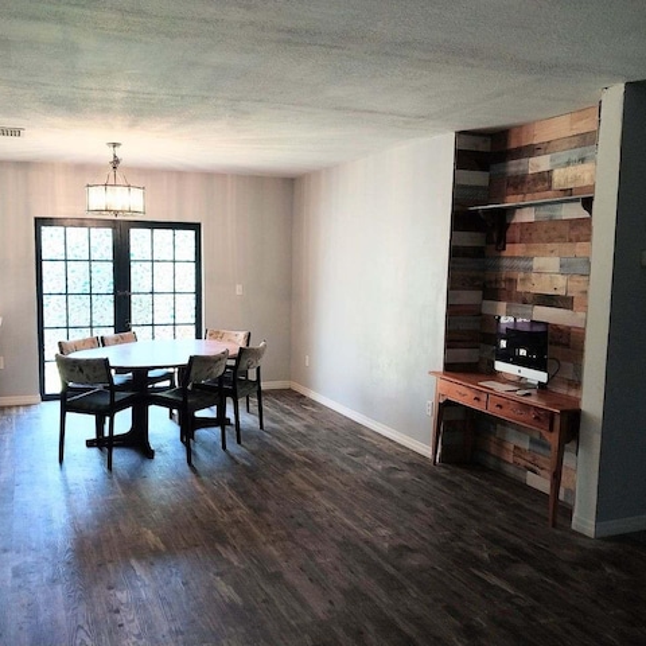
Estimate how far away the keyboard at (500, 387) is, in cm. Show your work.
Opposite edges: (478, 384), (523, 389)
Actual size: about 29.0 cm
Apparent size = sqrt((523 - 478)^2 + (389 - 384)^2) = 45 px
Focal length: about 610 px
Distance from the camera = focal length * actual size / apparent size = 610 * 29.0 / 45 = 393.1 cm
